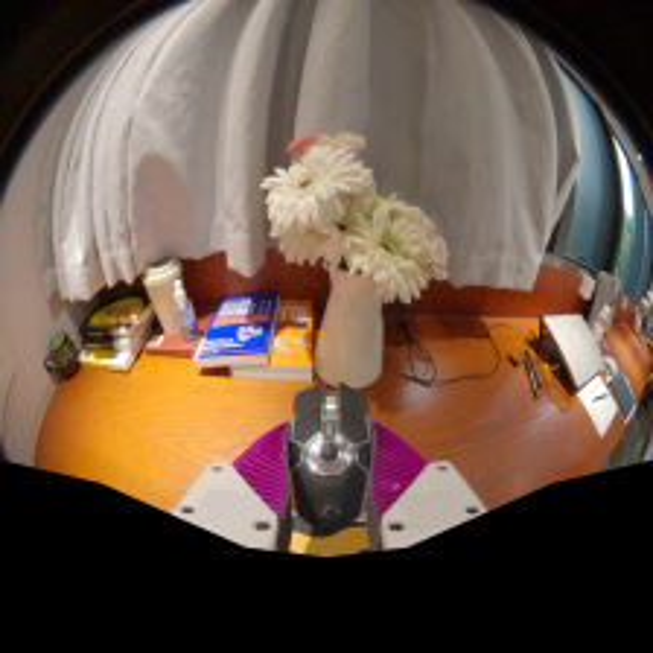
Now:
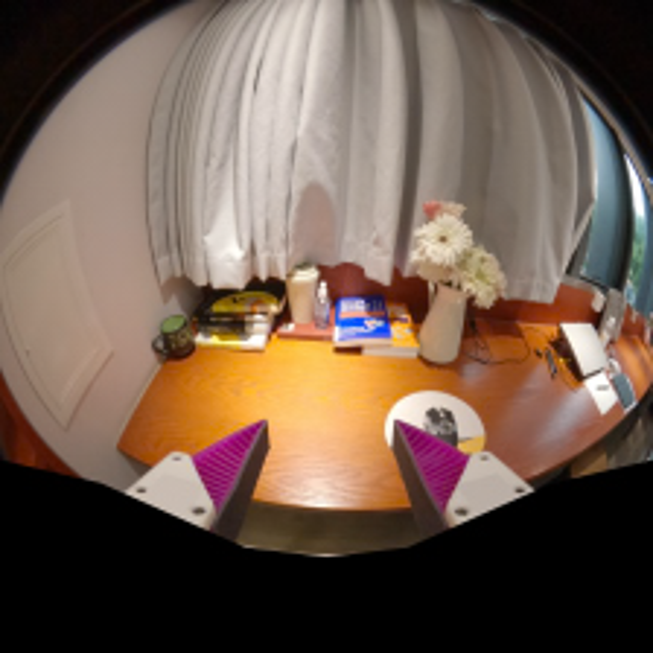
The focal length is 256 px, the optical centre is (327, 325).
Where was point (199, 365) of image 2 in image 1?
[78, 387]
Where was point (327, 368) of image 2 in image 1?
[187, 396]
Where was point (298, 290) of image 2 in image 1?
[155, 293]
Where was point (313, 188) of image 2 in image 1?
[149, 160]
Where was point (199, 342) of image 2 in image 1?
[82, 361]
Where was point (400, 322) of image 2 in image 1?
[294, 328]
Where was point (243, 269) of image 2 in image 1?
[85, 276]
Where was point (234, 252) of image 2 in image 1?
[78, 256]
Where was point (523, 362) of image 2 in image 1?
[489, 377]
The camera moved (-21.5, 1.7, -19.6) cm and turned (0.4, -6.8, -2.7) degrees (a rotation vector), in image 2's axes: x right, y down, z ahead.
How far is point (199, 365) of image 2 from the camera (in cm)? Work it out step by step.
Match in image 1: (78, 387)
Lens distortion: too large to triangulate
Depth by eye ~ 61.8 cm
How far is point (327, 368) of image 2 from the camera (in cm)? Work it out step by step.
Match in image 1: (187, 396)
Lens distortion: too large to triangulate
Depth by eye ~ 62.4 cm
